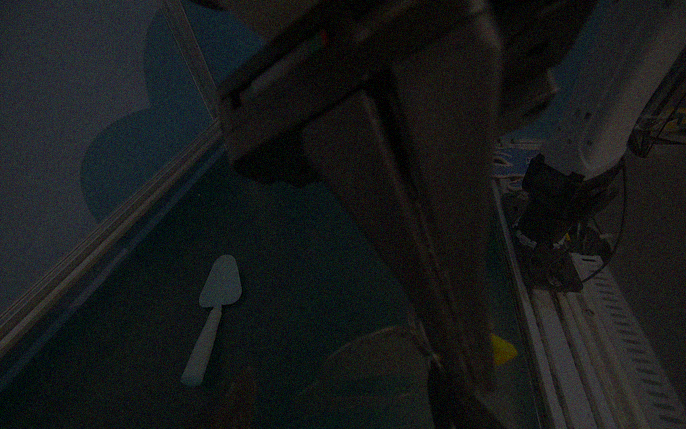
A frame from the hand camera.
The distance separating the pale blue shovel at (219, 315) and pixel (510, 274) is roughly 47 centimeters.
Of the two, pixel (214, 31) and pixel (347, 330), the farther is pixel (214, 31).
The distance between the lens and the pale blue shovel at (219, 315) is 38 centimeters.
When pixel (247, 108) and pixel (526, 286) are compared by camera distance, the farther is pixel (526, 286).
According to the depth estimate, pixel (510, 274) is 39 centimeters from the camera.
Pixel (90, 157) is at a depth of 44 centimeters.
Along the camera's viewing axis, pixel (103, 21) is 43 centimeters out.
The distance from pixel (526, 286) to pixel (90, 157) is 77 centimeters.
